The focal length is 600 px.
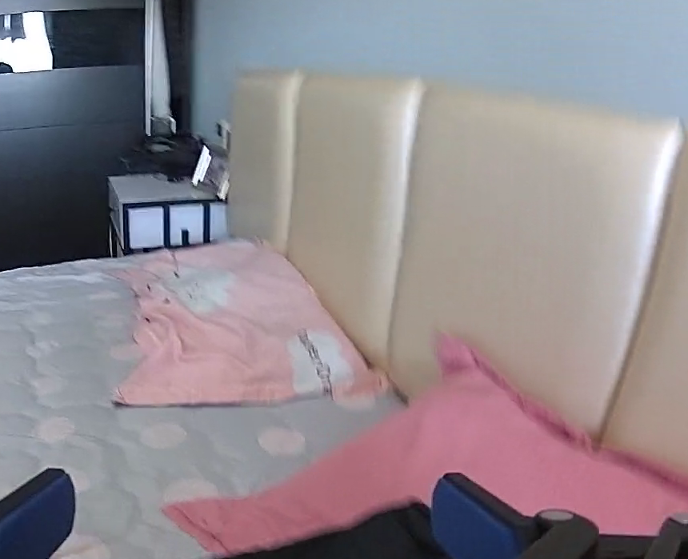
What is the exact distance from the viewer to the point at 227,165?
1.690 m

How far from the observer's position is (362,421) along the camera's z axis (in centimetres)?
91.0

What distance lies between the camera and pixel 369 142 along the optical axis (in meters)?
0.965

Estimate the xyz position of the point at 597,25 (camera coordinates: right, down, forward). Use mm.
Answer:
(305, -300, 611)

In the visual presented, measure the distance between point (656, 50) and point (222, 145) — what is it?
161.7 cm

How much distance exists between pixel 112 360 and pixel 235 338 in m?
0.237

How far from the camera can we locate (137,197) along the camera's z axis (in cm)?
168.0

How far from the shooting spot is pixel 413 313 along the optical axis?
90.5cm

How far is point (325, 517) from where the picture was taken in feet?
1.922

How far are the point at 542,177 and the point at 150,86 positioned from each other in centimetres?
187.6

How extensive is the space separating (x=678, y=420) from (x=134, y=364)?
0.868 m

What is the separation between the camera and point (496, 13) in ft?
2.535

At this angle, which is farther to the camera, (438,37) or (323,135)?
(323,135)

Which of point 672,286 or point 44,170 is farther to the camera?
point 44,170

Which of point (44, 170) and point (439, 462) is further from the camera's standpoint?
point (44, 170)

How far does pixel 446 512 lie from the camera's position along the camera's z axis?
0.120 meters

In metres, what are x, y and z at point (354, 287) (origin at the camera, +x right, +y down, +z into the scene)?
(0.018, 0.014, 1.063)

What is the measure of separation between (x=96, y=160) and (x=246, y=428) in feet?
5.363

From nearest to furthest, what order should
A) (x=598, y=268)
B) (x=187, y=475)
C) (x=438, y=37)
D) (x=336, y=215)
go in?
(x=598, y=268), (x=187, y=475), (x=438, y=37), (x=336, y=215)

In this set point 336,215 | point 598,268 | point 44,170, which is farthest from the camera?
point 44,170

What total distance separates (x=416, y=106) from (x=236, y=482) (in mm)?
593

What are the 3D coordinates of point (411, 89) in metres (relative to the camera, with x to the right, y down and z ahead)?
(0.107, -0.289, 0.871)

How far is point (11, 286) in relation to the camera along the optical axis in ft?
4.242
